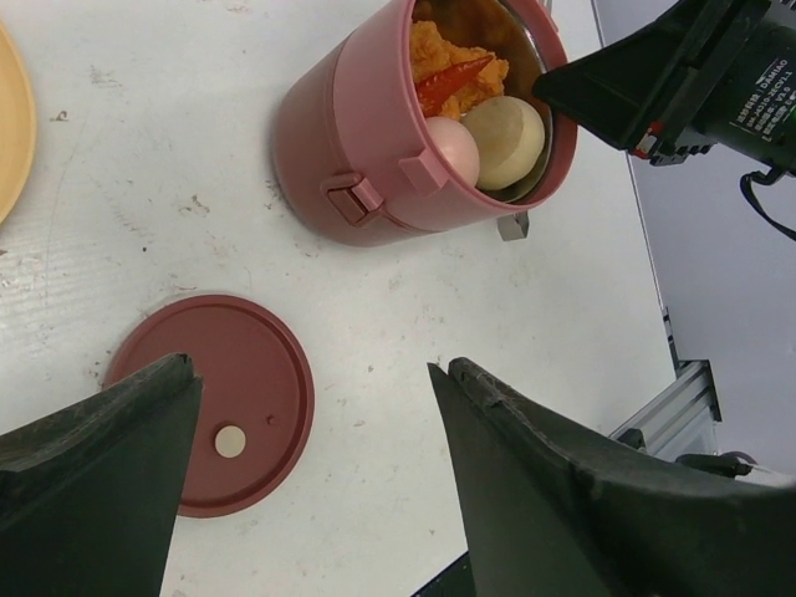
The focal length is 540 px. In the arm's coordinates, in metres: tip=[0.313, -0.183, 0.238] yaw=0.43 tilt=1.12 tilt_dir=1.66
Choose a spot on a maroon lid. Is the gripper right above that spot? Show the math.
Maroon lid: pixel (218, 328)
Where the gripper would land: (126, 369)
Offset right in the picture ≈ 0.058 m
Offset up in the picture ≈ 0.028 m
Picture right, in the arm's axes = (cos(yaw), sin(yaw)) = (cos(0.43), sin(0.43)) = (0.909, 0.417)
Picture up, in the arm's axes = (-sin(yaw), cos(yaw)) = (-0.417, 0.909)
Move = offset right × picture right + offset up × picture up = 0.058 × (0.909, 0.417) + 0.028 × (-0.417, 0.909) = (0.041, 0.050) m
Target = tip + move = (0.313, -0.183) + (0.041, 0.050) = (0.354, -0.133) m
Length of the move = √(0.041² + 0.050²) = 0.065 m
Lined up (within 0.02 m)? 0.065 ≥ 0.02, so no
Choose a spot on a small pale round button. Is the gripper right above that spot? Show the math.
Small pale round button: pixel (229, 435)
Where the gripper would land: (126, 369)
Offset right in the picture ≈ 0.066 m
Offset up in the picture ≈ -0.043 m
Picture right, in the arm's axes = (cos(yaw), sin(yaw)) = (cos(0.43), sin(0.43)) = (0.909, 0.417)
Picture up, in the arm's axes = (-sin(yaw), cos(yaw)) = (-0.417, 0.909)
Move = offset right × picture right + offset up × picture up = 0.066 × (0.909, 0.417) + (-0.043) × (-0.417, 0.909) = (0.078, -0.012) m
Target = tip + move = (0.313, -0.183) + (0.078, -0.012) = (0.391, -0.195) m
Length of the move = √(0.078² + (-0.012)²) = 0.079 m
Lined up (within 0.02 m)? 0.079 ≥ 0.02, so no
